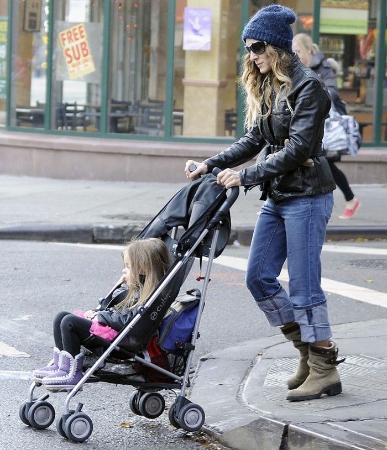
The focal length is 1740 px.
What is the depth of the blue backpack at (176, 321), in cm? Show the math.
Edges: (187, 291), (169, 353)
Real size ≈ 32.0 cm
Size in the image = √((187 − 169)² + (353 − 291)²) = 65 px
Depth = focal length × real size / size in the image = 1740 × 32.0 / 65 = 856.6 cm
